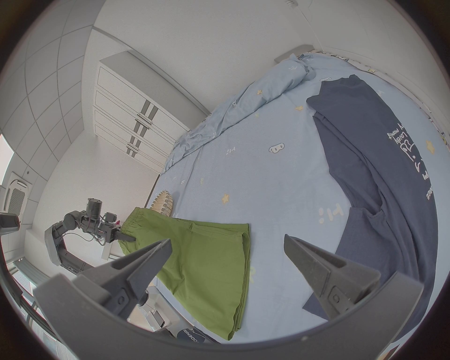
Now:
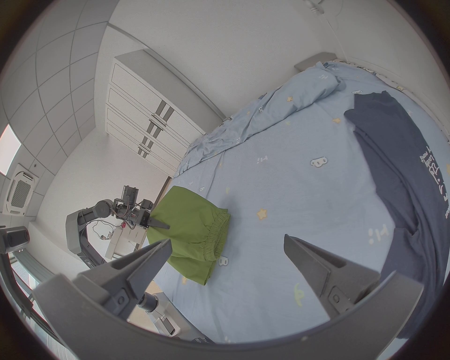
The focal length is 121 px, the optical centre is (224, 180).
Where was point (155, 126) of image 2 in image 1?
[141, 125]
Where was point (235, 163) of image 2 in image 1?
[210, 156]
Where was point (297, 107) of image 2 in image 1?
[266, 99]
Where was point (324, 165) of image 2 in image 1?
[281, 151]
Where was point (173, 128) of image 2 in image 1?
[158, 126]
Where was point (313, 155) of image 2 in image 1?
[273, 142]
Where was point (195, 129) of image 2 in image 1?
[180, 126]
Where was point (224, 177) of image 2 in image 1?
[200, 169]
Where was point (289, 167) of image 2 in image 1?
[251, 155]
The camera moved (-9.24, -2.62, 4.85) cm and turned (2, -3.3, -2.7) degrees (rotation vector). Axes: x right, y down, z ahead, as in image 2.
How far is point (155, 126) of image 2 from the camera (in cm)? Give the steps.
In image 1: (141, 125)
Lens distortion: too large to triangulate
Depth ~ 146.1 cm
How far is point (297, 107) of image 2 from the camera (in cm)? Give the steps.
In image 1: (266, 99)
Lens distortion: too large to triangulate
Depth ~ 48.1 cm
